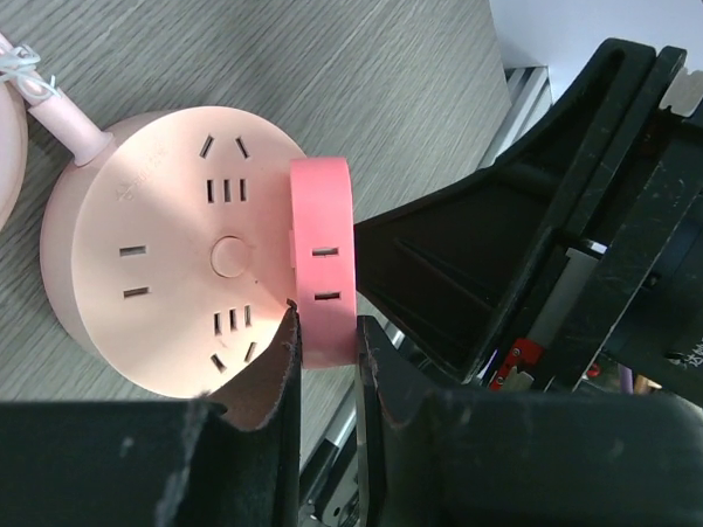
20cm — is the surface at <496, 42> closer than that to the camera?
no
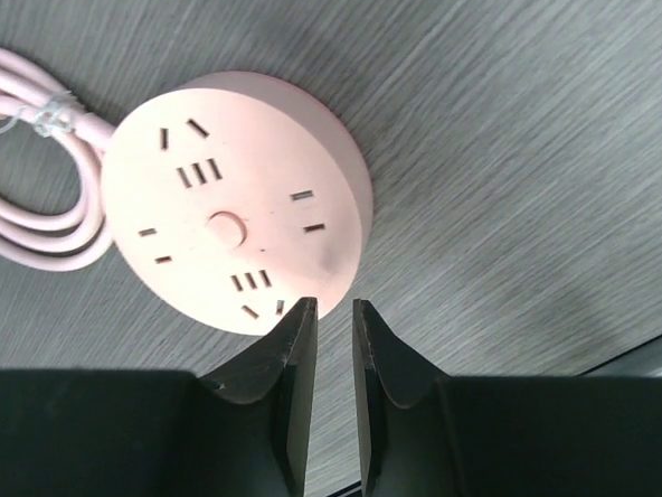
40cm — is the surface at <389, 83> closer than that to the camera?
yes
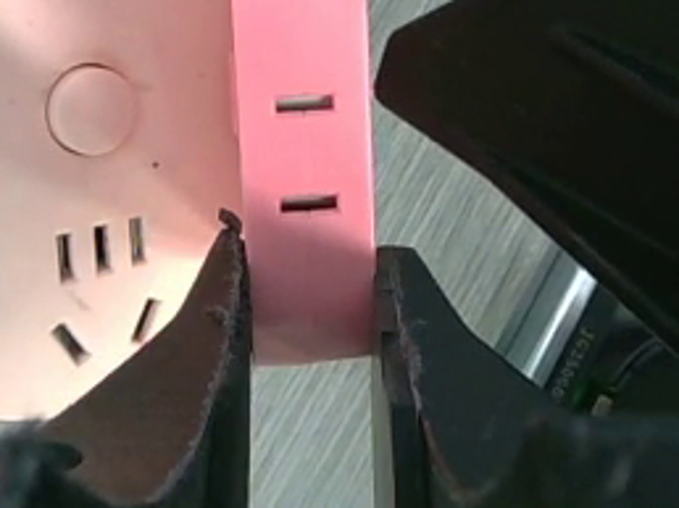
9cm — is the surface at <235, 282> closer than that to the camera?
no
